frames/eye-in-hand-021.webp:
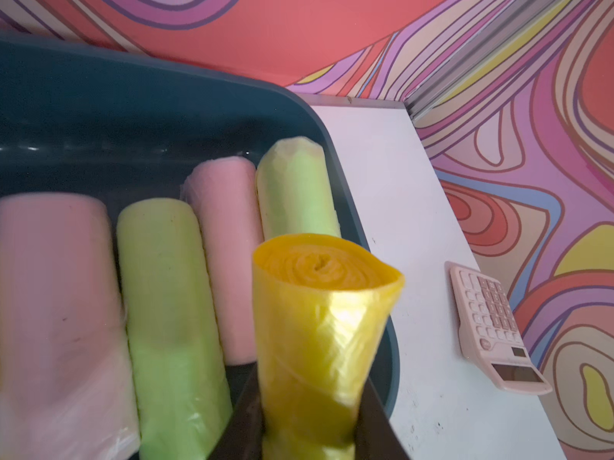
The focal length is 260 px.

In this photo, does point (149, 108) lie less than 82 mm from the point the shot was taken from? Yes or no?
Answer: No.
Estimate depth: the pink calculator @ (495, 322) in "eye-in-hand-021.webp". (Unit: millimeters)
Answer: 355 mm.
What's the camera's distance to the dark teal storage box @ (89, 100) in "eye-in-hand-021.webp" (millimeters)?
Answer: 155 mm.
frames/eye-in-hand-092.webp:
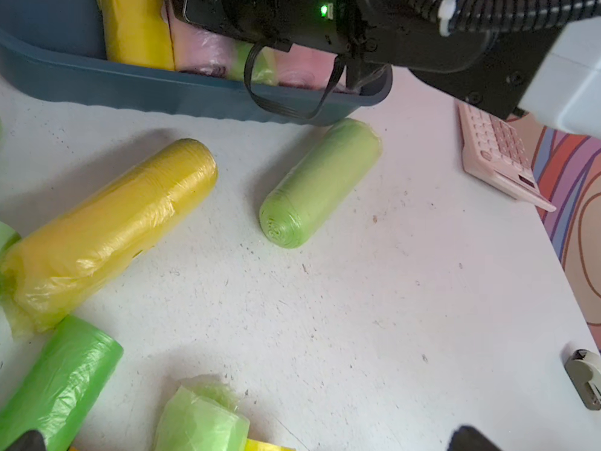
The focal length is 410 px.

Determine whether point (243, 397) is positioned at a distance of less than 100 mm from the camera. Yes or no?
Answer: No.
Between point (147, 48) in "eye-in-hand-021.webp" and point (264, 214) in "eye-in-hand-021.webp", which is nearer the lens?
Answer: Point (264, 214) in "eye-in-hand-021.webp".
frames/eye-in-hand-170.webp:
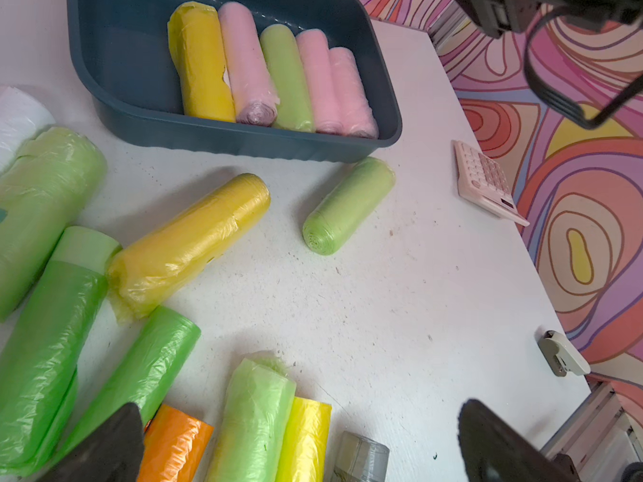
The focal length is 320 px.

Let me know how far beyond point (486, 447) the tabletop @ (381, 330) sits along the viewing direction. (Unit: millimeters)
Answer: 303 mm.
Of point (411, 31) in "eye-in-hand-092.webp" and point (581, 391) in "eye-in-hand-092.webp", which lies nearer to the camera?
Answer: Point (411, 31) in "eye-in-hand-092.webp".
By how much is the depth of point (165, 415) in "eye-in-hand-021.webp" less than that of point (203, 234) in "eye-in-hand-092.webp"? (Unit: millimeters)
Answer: 190 mm.
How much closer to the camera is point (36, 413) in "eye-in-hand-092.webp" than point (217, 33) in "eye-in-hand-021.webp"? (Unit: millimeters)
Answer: 43 mm.
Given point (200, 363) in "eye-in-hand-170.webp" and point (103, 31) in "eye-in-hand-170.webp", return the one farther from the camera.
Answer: Point (103, 31) in "eye-in-hand-170.webp".
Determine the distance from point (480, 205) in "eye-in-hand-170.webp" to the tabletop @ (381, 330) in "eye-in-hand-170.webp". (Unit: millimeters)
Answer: 301 mm.
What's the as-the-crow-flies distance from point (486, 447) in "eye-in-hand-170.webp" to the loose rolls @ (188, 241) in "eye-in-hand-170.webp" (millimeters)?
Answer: 231 mm.
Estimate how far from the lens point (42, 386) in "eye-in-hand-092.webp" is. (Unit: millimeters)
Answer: 202 mm.
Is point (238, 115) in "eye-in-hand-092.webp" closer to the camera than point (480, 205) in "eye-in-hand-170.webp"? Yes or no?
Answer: Yes.
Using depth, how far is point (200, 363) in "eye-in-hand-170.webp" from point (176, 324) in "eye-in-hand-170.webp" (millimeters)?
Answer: 53 mm.
